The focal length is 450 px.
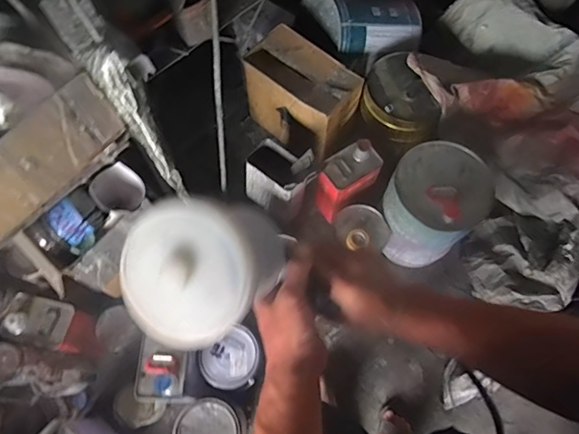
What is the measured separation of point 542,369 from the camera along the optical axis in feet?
1.381

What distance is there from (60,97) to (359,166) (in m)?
0.798

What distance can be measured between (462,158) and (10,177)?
1080mm

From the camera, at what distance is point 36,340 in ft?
3.582

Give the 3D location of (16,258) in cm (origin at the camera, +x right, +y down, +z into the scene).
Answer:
(-69.0, 10.4, 114.6)

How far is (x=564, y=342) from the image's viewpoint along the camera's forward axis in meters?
0.416

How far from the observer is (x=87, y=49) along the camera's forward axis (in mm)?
751

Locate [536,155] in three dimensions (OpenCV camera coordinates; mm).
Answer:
(678, -168, 1243)

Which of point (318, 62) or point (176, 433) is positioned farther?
point (318, 62)

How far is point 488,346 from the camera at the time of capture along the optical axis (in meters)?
0.444

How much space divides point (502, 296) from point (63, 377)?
1192 mm

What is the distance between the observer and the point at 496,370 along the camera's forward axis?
0.442 meters

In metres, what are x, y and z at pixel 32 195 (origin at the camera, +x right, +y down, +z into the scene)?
(-0.501, -0.042, 0.883)

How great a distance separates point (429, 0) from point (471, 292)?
110.0 cm

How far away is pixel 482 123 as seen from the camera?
130.1 centimetres

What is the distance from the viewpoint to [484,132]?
1304mm

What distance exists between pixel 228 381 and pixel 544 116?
109.9 cm

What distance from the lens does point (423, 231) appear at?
1.207 metres

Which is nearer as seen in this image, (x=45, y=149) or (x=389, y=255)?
(x=45, y=149)

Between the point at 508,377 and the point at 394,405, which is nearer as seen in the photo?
the point at 508,377

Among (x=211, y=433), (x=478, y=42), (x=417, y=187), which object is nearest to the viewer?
(x=211, y=433)

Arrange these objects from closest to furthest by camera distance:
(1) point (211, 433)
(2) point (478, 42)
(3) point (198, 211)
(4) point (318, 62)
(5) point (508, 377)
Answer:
1. (3) point (198, 211)
2. (5) point (508, 377)
3. (1) point (211, 433)
4. (4) point (318, 62)
5. (2) point (478, 42)

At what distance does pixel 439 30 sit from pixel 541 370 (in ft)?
5.420
